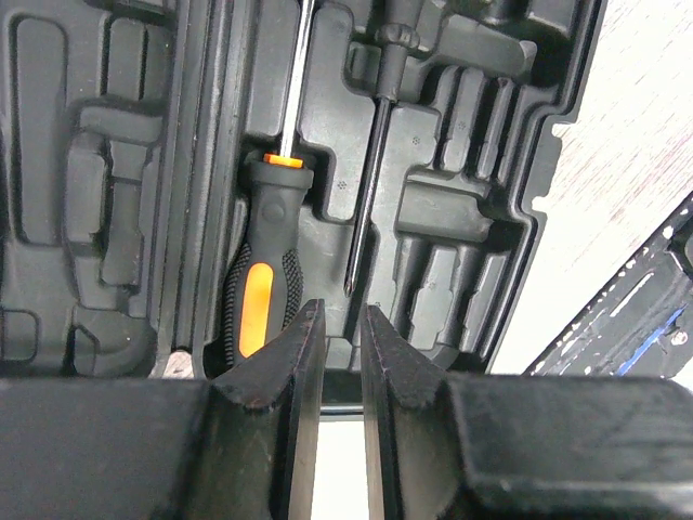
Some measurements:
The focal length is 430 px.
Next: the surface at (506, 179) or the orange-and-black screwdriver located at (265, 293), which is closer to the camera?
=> the orange-and-black screwdriver located at (265, 293)
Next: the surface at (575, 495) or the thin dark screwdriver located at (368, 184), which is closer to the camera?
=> the surface at (575, 495)
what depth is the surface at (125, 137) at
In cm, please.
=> about 14.9 cm
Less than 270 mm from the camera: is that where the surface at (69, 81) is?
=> yes
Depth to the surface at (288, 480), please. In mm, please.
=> about 71 mm
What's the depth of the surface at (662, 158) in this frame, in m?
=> about 0.252 m
